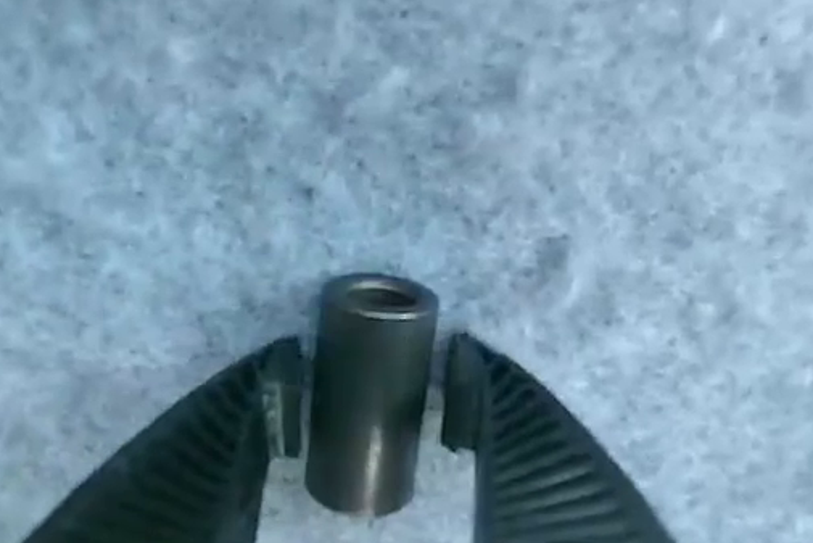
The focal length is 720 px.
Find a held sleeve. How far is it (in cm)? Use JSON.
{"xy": [374, 400], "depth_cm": 10.9}
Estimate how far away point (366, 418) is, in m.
0.110
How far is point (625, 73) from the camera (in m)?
0.113
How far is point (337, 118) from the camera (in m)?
0.114
